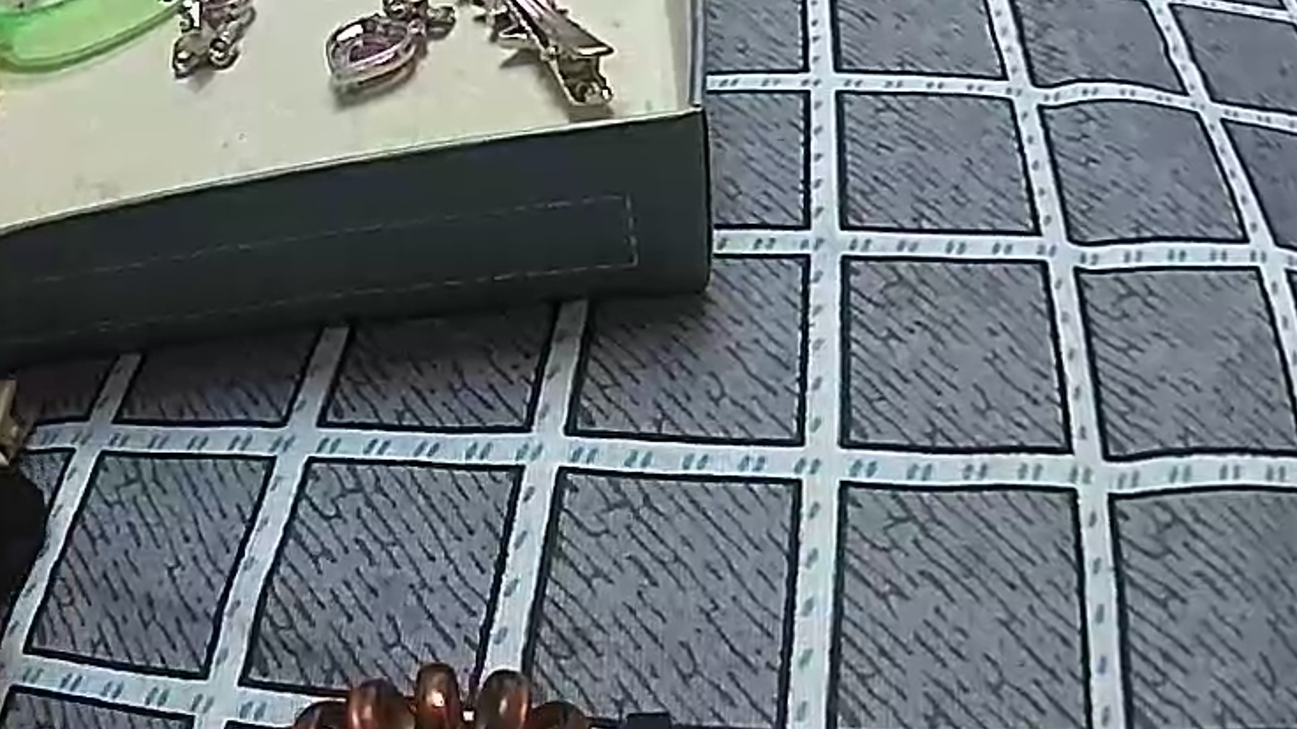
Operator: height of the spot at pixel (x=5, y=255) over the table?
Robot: 1.2in.
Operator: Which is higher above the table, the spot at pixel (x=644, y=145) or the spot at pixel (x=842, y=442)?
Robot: The spot at pixel (x=644, y=145).
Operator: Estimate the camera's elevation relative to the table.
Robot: 5.1in.
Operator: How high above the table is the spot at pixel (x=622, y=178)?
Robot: 1.0in.
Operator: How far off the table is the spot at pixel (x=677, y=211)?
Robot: 0.7in.
